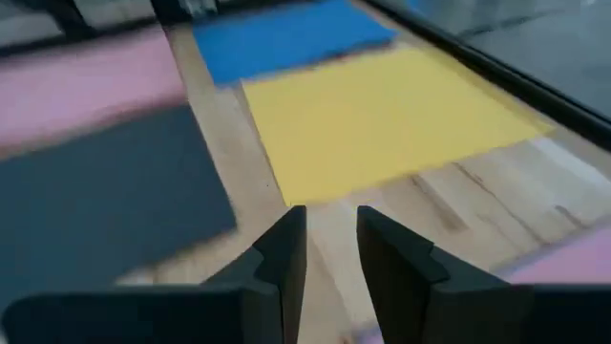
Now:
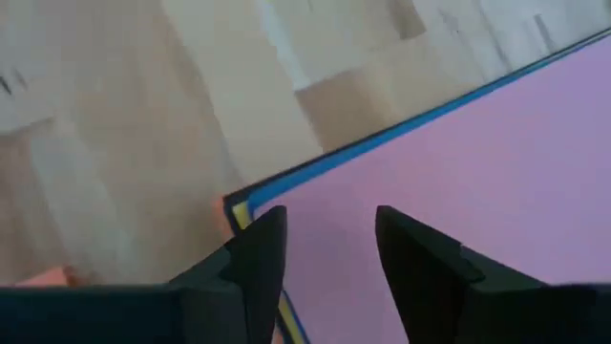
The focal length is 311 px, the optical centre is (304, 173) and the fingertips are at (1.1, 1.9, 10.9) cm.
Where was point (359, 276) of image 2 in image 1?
out of view
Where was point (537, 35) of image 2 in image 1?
[564, 219]
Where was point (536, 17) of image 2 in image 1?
[557, 208]
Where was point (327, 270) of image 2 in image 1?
out of view
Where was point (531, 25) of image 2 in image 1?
[555, 213]
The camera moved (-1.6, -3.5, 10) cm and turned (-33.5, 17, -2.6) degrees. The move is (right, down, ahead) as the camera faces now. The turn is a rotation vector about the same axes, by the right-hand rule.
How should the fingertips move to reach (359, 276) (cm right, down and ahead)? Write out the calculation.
Same point in image 1: out of view, so can't triangulate
Depth by eye ≈ 13.5 cm
Right of the camera = (x − centre x) × depth ÷ focal length = (359 − 304) × 13.5 ÷ 311 = 2.4 cm
Down from the camera = (y − centre y) × depth ÷ focal length = (276 − 173) × 13.5 ÷ 311 = 4.5 cm
From the fingertips = (right, down, depth) − fingertips = (2.4, 4.5, 13.5) − (1.1, 1.9, 10.9) = (1.3, 2.6, 2.6) cm
Between the fingers? no
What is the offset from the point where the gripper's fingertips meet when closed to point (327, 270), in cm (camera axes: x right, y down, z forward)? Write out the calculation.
Same point in image 1: out of view, so can't triangulate
Depth by eye ≈ 13.1 cm
Right of the camera = (x − centre x) × depth ÷ focal length = (327 − 304) × 13.1 ÷ 311 = 1.0 cm
Down from the camera = (y − centre y) × depth ÷ focal length = (270 − 173) × 13.1 ÷ 311 = 4.1 cm
From the fingertips = (right, down, depth) − fingertips = (1.0, 4.1, 13.1) − (1.1, 1.9, 10.9) = (-0.1, 2.2, 2.2) cm
Between the fingers? no
